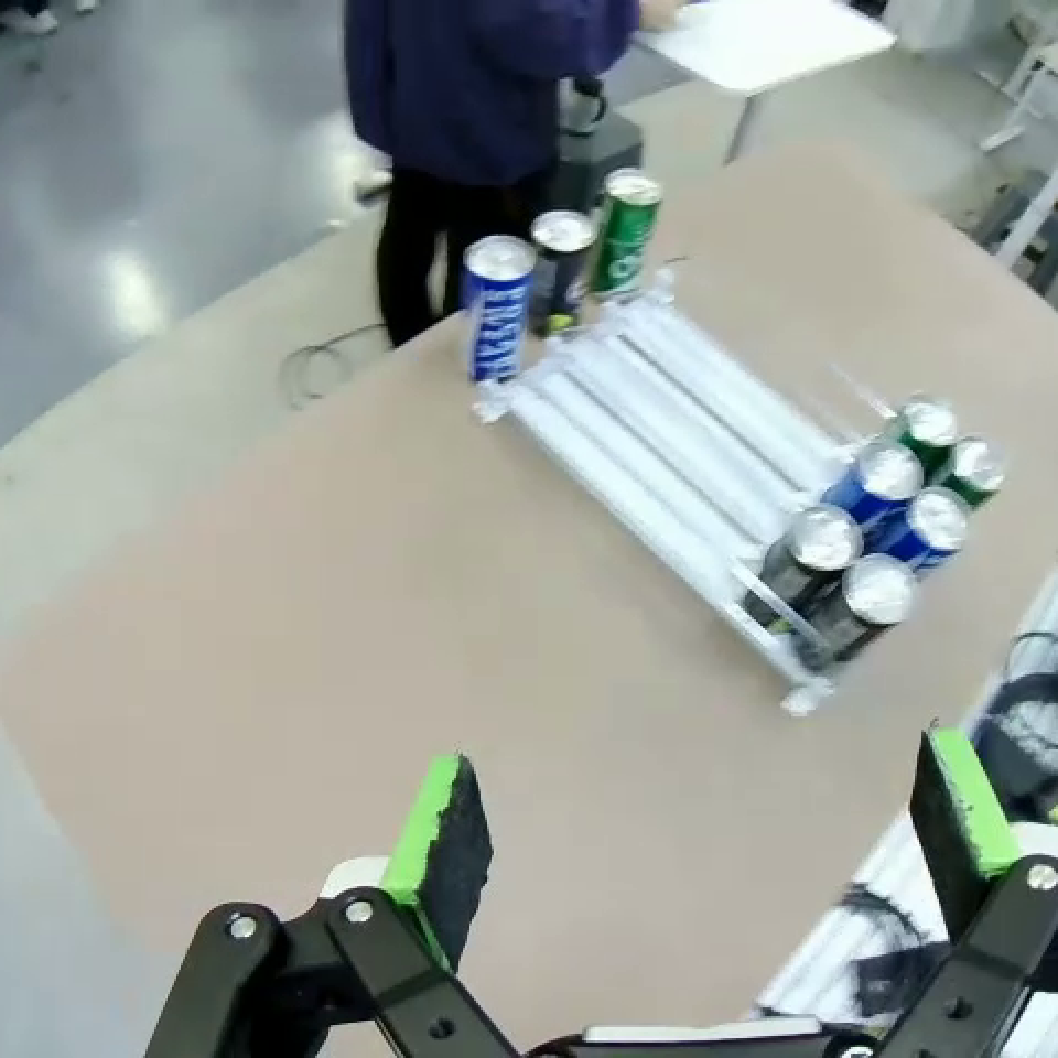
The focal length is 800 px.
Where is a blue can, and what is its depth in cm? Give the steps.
Location: (882, 479)
Edges: (853, 464), (903, 508)
Size in the image = √((903 − 853)² + (508 − 464)²) = 67 px
Actual size ≈ 4.8 cm
Distance = focal length × actual size / size in the image = 800 × 4.8 / 67 = 57.3 cm
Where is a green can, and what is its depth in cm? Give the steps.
Location: (926, 428)
Edges: (906, 403), (949, 457)
Size in the image = √((949 − 906)² + (457 − 403)²) = 69 px
Actual size ≈ 5.4 cm
Distance = focal length × actual size / size in the image = 800 × 5.4 / 69 = 62.6 cm
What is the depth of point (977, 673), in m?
0.67
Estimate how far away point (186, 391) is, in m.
1.62
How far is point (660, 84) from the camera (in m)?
2.63
